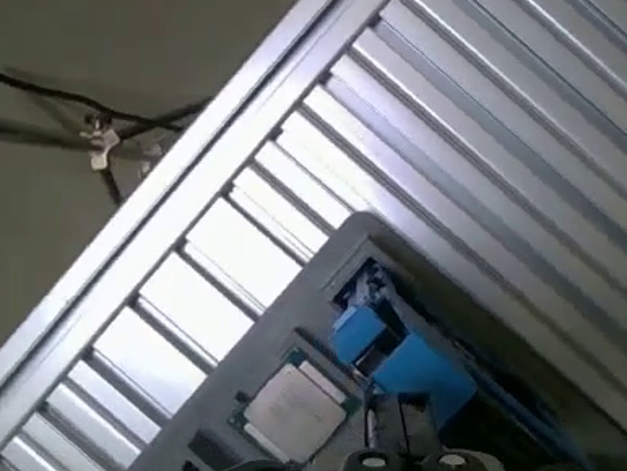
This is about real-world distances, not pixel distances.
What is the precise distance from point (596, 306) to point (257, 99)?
21.5 centimetres

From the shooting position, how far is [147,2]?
113.4cm

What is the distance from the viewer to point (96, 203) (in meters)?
1.14

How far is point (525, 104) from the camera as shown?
33.5cm

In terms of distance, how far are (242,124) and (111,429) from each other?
183mm

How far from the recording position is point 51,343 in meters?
0.36

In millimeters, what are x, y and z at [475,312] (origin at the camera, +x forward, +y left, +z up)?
(339, -87, -41)

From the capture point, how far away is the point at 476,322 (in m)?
0.34

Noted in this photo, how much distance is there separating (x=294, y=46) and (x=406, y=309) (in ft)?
0.63

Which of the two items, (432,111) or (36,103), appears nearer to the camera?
(432,111)

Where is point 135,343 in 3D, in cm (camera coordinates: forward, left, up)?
(35.5, 9.7, -5.9)

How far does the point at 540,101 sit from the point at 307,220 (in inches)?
5.52

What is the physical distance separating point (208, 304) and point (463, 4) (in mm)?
214

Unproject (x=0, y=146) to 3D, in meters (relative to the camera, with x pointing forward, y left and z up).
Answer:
(1.171, 0.562, 0.160)

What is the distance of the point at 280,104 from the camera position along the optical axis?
342 mm

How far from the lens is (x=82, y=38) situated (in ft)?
3.77

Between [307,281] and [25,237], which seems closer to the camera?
[307,281]

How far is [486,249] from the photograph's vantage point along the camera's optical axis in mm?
339

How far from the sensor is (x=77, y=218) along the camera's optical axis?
3.769ft

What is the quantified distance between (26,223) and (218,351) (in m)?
0.94

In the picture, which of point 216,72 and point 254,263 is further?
point 216,72
